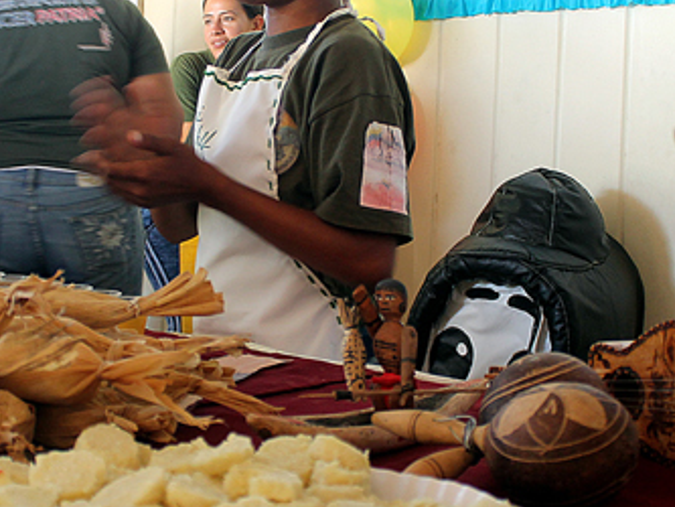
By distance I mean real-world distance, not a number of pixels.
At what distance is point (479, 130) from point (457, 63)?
26 cm

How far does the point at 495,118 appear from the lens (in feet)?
10.5

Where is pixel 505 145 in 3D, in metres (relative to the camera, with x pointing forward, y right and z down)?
(3.16, 0.58, -0.38)

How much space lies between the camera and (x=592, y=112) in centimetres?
293

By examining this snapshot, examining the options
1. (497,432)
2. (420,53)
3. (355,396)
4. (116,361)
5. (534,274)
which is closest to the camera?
(497,432)

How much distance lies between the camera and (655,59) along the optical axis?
277 cm

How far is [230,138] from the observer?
5.04ft

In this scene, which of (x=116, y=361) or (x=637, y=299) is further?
(x=637, y=299)

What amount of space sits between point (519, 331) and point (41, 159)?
133cm

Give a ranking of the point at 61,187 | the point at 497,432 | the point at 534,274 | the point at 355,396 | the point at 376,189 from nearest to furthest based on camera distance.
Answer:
the point at 497,432, the point at 355,396, the point at 376,189, the point at 61,187, the point at 534,274

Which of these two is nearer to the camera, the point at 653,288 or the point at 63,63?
the point at 63,63

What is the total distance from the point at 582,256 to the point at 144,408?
1.94 meters

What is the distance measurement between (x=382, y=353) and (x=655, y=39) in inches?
86.4

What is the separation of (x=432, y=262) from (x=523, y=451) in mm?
2822

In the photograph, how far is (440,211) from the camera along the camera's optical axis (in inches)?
133

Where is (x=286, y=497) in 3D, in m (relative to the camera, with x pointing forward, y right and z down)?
(0.54, -0.03, 0.14)

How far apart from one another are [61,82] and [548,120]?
177cm

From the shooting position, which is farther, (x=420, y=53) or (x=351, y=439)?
(x=420, y=53)

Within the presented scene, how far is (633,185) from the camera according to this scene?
9.35 ft

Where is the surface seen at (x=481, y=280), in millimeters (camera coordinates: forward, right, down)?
(2550, 399, 74)

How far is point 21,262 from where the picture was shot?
1.85 meters

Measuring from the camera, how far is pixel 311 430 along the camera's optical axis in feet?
2.48

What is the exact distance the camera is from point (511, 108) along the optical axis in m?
3.14
